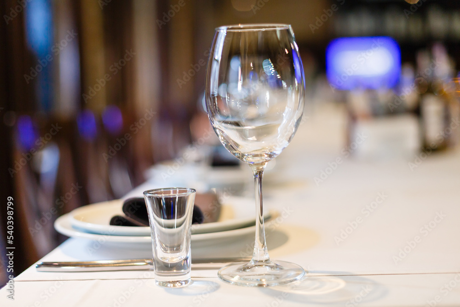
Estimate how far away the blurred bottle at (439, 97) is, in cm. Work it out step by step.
Edges: (434, 43), (441, 151)
True size ≈ 23.6 cm
Apparent size = √((441 - 434)² + (151 - 43)²) = 108 px
Focal length ≈ 1160 px
Distance from the camera = focal length × true size / apparent size = 1160 × 23.6 / 108 = 253.5 cm
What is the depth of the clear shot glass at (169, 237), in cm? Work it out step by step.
Edges: (169, 187), (169, 287)
True size ≈ 8.4 cm
Apparent size = 287 - 187 = 100 px
Distance from the camera = focal length × true size / apparent size = 1160 × 8.4 / 100 = 97.4 cm
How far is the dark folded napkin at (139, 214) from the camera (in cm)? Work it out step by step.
Edges: (111, 218), (220, 210)
True size ≈ 10.4 cm
Apparent size = √((220 - 111)² + (218 - 210)²) = 109 px
Distance from the camera = focal length × true size / apparent size = 1160 × 10.4 / 109 = 110.7 cm
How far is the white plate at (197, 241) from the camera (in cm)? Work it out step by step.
Edges: (54, 222), (273, 220)
True size ≈ 20.5 cm
Apparent size = √((273 - 54)² + (222 - 220)²) = 219 px
Distance from the camera = focal length × true size / apparent size = 1160 × 20.5 / 219 = 108.6 cm
